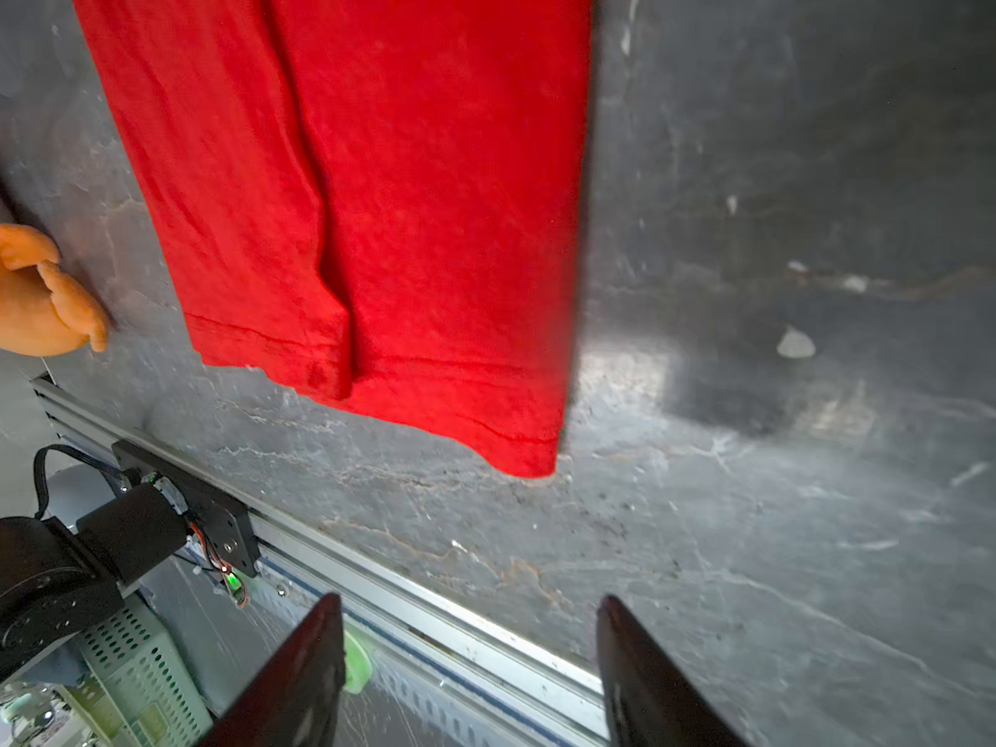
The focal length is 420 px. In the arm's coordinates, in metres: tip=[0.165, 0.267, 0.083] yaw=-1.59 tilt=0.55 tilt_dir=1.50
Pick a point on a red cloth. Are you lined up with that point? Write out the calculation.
Red cloth: pixel (354, 146)
Going straight down, the gripper lands at: (575, 444)
Error right in the picture: about -0.086 m
Error up in the picture: about 0.090 m
Picture right, in the arm's axes = (cos(yaw), sin(yaw)) = (cos(-1.59), sin(-1.59)) = (-0.019, -1.000)
Picture up, in the arm's axes = (-sin(yaw), cos(yaw)) = (1.000, -0.019)
Move = error right * picture right + error up * picture up = -0.086 * (-0.019, -1.000) + 0.090 * (1.000, -0.019) = (0.092, 0.084) m
New position = tip + move = (0.165, 0.267) + (0.092, 0.084) = (0.257, 0.351) m
Distance to move = sqrt(0.092^2 + 0.084^2) = 0.125 m
Lined up (within 0.02 m)? 0.125 >= 0.02, so no
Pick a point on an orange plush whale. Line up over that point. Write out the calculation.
Orange plush whale: pixel (14, 291)
Going straight down, the gripper lands at: (575, 444)
Error right in the picture: about -0.400 m
Error up in the picture: about 0.008 m
Picture right, in the arm's axes = (cos(yaw), sin(yaw)) = (cos(-1.59), sin(-1.59)) = (-0.019, -1.000)
Picture up, in the arm's axes = (-sin(yaw), cos(yaw)) = (1.000, -0.019)
Move = error right * picture right + error up * picture up = -0.400 * (-0.019, -1.000) + 0.008 * (1.000, -0.019) = (0.016, 0.400) m
New position = tip + move = (0.165, 0.267) + (0.016, 0.400) = (0.181, 0.667) m
Distance to move = sqrt(0.016^2 + 0.400^2) = 0.400 m
Already lined up (within 0.02 m)? 0.400 >= 0.02, so no
